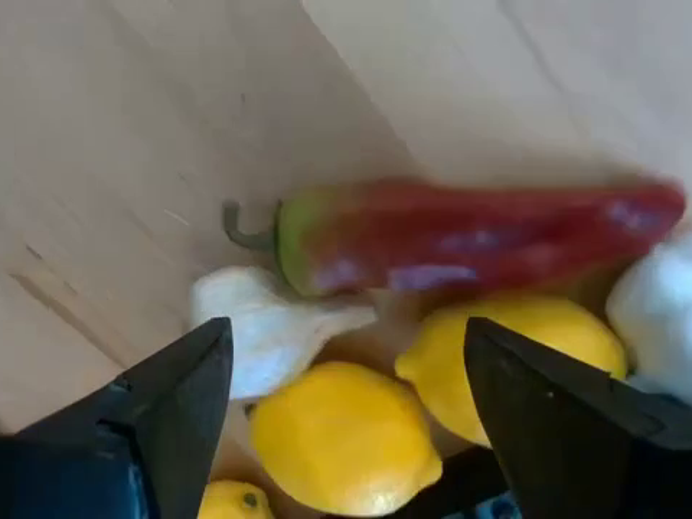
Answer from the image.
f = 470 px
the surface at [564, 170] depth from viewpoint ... 16 cm
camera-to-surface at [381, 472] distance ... 16 cm
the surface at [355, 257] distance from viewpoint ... 14 cm
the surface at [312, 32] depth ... 14 cm
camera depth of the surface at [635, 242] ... 14 cm
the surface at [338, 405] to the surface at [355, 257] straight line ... 5 cm
